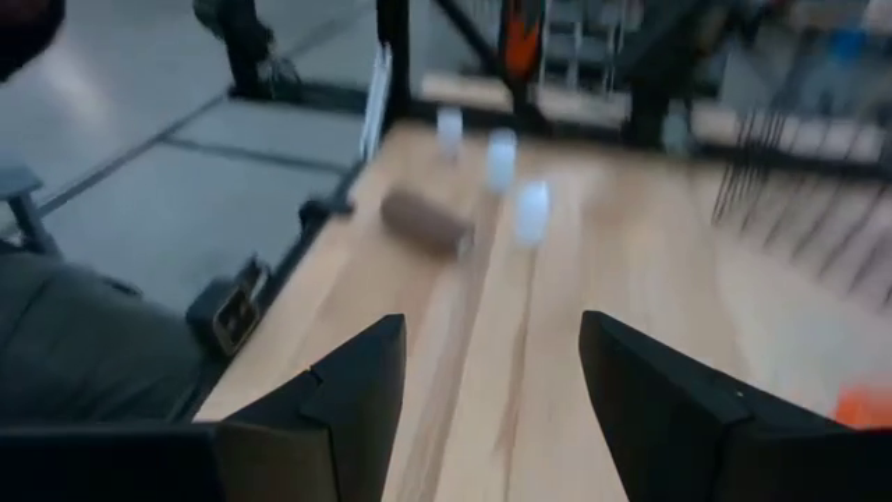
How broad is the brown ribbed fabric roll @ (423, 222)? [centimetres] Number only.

4.5

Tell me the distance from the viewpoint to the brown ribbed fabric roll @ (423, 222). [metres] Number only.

0.462

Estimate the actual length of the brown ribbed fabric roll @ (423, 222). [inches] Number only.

4.2

